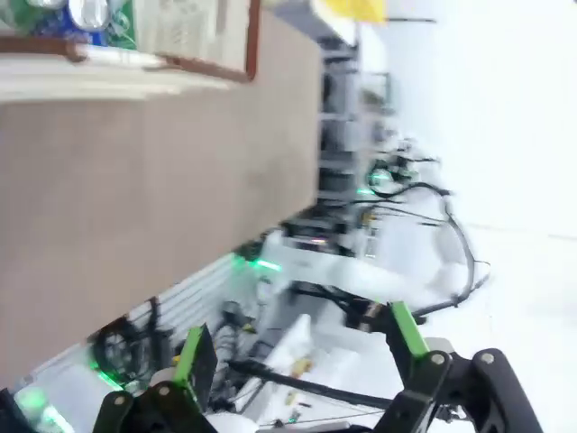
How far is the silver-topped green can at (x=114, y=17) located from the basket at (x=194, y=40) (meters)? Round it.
0.13 m
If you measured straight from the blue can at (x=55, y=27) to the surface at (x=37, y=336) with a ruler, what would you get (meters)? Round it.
0.41 m
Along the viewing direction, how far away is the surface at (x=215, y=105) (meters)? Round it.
0.69 m
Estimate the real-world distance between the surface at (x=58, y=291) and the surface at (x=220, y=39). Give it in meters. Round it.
0.41 m
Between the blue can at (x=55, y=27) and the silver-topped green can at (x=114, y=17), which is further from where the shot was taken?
the silver-topped green can
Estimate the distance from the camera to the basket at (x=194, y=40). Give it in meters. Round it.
0.40 m
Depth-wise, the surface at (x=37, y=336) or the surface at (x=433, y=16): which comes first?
the surface at (x=37, y=336)
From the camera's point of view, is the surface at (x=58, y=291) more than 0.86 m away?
no
